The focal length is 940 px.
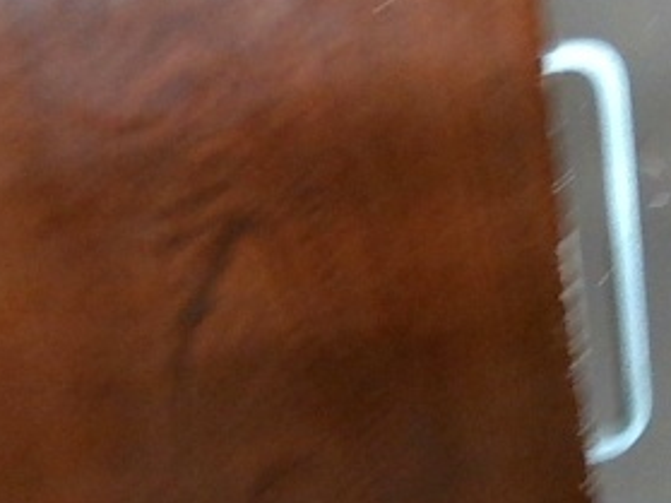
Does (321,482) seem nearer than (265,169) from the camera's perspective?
No

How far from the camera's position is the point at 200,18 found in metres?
0.274

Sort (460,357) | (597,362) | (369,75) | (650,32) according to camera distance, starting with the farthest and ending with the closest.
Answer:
(597,362)
(650,32)
(460,357)
(369,75)

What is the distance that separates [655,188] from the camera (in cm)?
51.2

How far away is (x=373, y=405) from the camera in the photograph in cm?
31.6

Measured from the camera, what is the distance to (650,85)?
495 mm

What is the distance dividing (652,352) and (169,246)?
0.345 metres

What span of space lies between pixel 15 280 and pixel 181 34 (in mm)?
96

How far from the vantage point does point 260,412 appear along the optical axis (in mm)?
315

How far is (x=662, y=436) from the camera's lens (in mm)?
561

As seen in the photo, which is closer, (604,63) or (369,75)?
(369,75)

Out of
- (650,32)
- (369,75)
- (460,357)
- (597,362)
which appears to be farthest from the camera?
(597,362)

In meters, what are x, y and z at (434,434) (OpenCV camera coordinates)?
(0.033, 0.063, 0.321)

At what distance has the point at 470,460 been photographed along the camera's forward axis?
32.4 cm

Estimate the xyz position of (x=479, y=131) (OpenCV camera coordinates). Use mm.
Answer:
(43, -36, 288)

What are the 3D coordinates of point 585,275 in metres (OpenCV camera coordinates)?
(0.137, 0.014, 0.526)

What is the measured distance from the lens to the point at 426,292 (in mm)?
304

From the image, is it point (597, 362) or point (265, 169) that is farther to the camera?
point (597, 362)

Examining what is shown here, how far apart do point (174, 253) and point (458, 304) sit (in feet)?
0.305

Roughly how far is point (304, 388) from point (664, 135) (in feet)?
0.930

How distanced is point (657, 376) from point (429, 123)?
1.061ft

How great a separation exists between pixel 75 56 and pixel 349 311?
4.59 inches

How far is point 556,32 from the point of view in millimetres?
484
